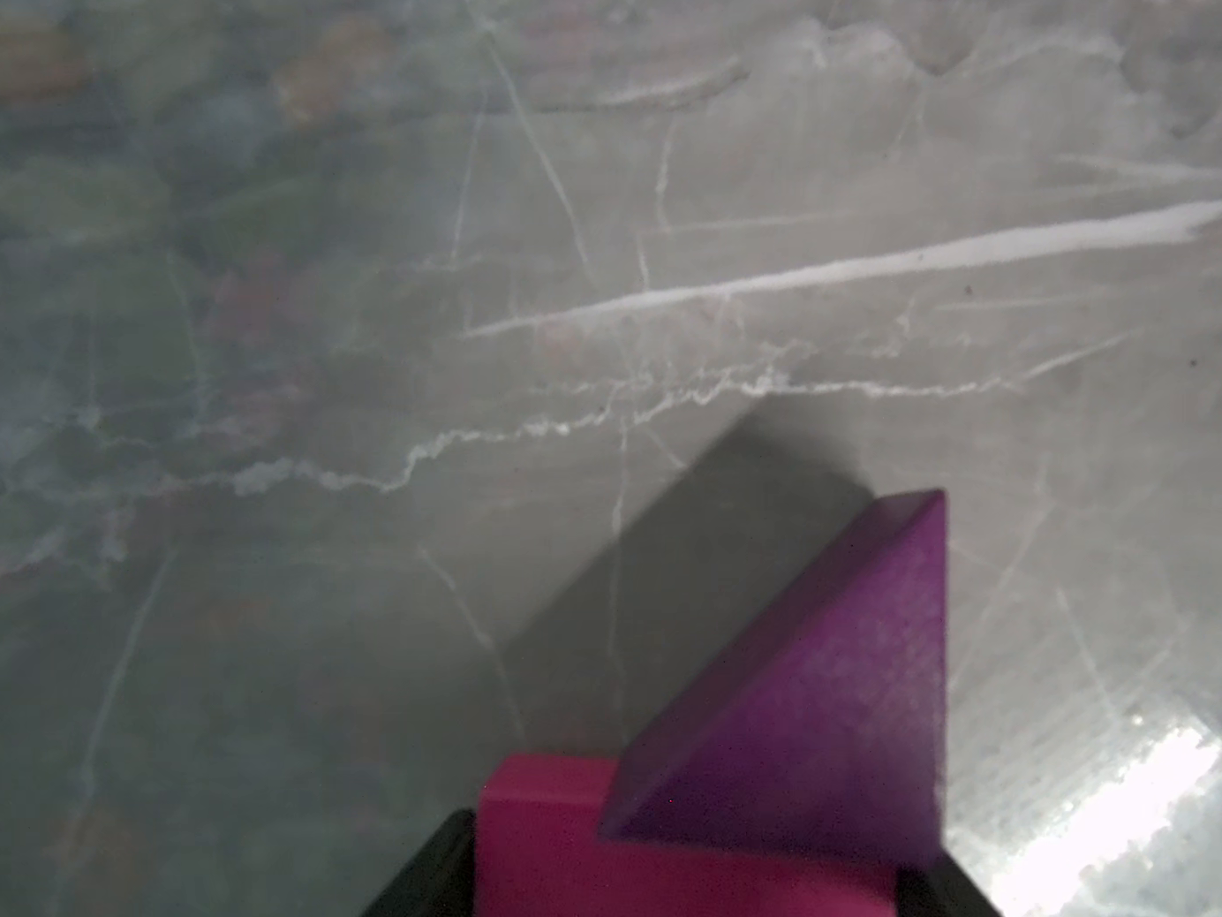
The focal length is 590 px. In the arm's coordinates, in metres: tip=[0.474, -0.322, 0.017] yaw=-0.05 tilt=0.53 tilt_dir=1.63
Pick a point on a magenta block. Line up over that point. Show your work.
Magenta block: at (678, 914)
Spot straight below the gripper: (698, 838)
Error right in the picture ≈ -0.002 m
Error up in the picture ≈ -0.001 m
Picture right, in the arm's axes = (cos(yaw), sin(yaw)) = (cos(-0.05), sin(-0.05)) = (0.999, -0.050)
Picture up, in the arm's axes = (-sin(yaw), cos(yaw)) = (0.050, 0.999)
Move = error right * picture right + error up * picture up = -0.002 * (0.999, -0.050) + (-0.001) * (0.050, 0.999) = (-0.002, -0.001) m
Target = tip + move = (0.474, -0.322) + (-0.002, -0.001) = (0.472, -0.323) m
Distance to move = sqrt((-0.002)^2 + (-0.001)^2) = 0.002 m
Lined up before moving (within 0.02 m)? 0.002 < 0.02, so yes
